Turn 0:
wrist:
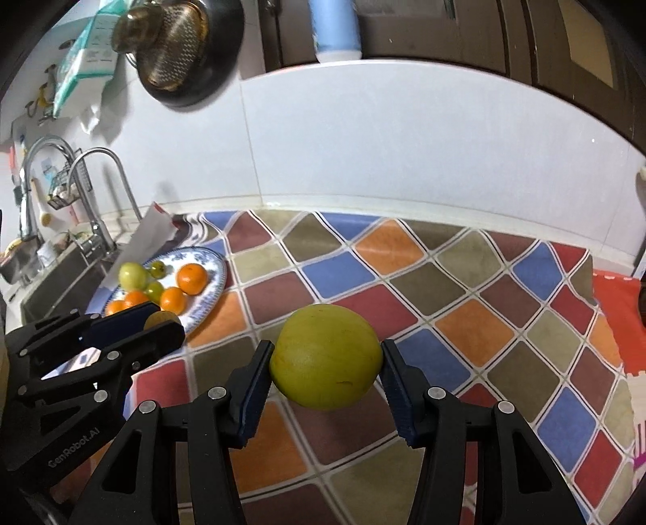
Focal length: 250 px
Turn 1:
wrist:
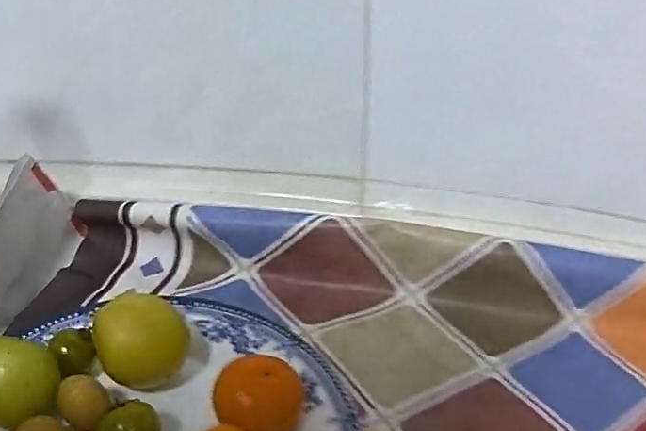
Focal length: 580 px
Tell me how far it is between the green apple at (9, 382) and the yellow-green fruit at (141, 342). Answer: 6.7 centimeters
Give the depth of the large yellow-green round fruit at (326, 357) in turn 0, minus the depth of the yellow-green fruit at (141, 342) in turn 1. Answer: -18.8 centimeters
